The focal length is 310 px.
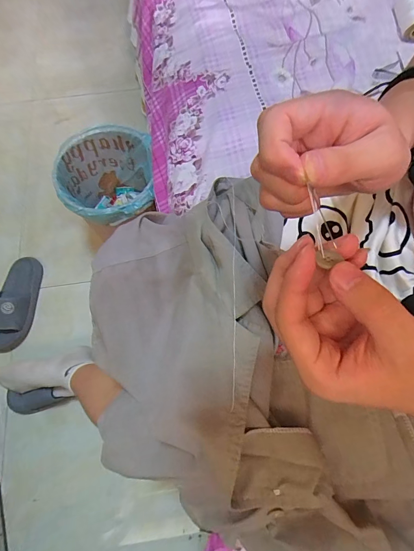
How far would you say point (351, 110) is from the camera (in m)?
0.17

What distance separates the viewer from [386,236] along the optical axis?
13.50 inches

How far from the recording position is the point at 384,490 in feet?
1.02

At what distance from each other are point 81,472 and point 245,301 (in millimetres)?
721

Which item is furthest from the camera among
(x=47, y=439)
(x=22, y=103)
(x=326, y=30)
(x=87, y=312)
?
(x=22, y=103)

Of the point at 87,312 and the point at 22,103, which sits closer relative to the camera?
the point at 87,312

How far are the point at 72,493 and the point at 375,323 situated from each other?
2.893ft

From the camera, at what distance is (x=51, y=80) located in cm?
118.0

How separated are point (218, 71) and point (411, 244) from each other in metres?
0.50

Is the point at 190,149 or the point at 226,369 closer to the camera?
the point at 226,369

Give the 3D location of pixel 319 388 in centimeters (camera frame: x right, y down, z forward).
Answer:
(6.3, 6.4, 17.6)

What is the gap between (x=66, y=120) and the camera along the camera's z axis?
3.740ft

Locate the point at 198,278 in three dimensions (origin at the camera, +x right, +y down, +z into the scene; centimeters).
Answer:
(-1.0, 0.4, 35.2)

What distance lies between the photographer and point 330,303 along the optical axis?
21.0 cm

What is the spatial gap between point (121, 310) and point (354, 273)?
26.7cm

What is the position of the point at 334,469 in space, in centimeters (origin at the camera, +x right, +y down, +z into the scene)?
(12.7, 19.3, 30.9)

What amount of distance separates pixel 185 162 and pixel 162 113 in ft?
0.59

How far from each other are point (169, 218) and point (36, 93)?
116.0cm

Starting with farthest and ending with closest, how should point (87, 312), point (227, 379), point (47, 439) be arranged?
point (87, 312), point (47, 439), point (227, 379)

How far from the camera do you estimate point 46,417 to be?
79.4cm

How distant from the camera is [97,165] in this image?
0.86 m

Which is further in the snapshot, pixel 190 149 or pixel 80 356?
pixel 80 356

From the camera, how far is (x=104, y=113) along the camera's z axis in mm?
1224
